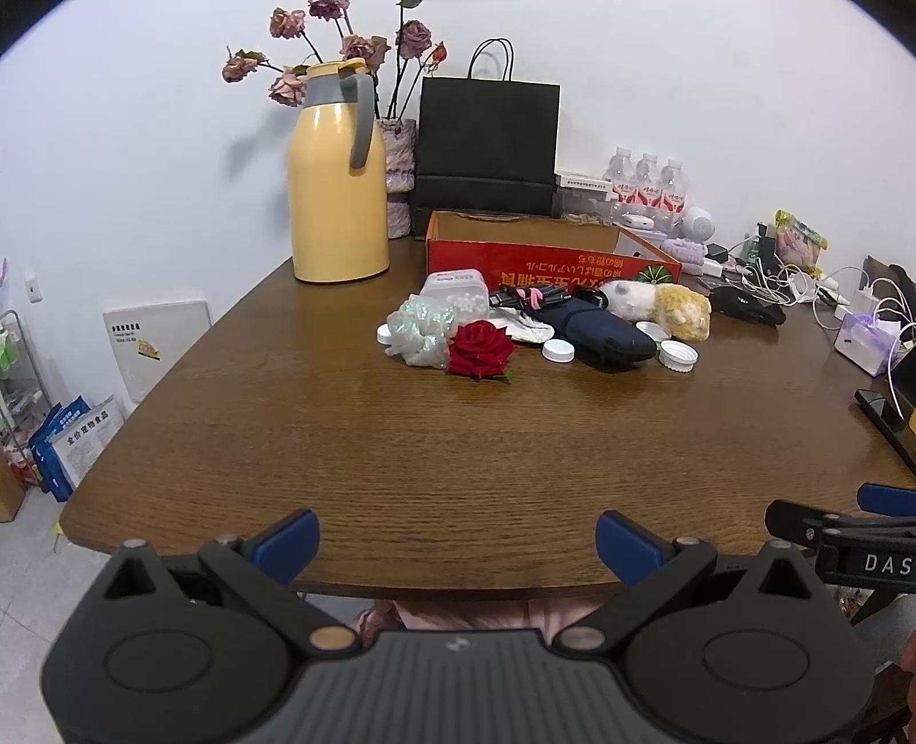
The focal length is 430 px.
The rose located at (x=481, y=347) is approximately 5 cm in width.
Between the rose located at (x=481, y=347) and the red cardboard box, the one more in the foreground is the rose.
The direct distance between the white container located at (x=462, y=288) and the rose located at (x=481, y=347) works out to 8 cm.
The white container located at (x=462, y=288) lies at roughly 39 cm from the camera.
